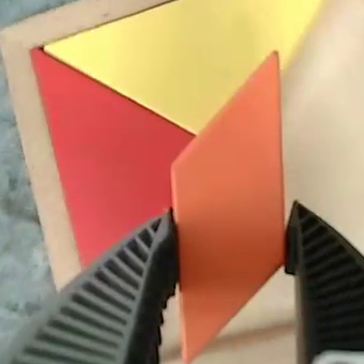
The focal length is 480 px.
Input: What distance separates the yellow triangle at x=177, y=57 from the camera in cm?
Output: around 15.0 centimetres
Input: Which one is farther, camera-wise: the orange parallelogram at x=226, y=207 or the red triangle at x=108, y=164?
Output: the red triangle
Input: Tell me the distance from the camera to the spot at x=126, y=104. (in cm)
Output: around 15.3 centimetres
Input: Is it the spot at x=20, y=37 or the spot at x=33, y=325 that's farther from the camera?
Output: the spot at x=20, y=37
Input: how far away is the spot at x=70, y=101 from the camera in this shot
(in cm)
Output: around 15.6 centimetres
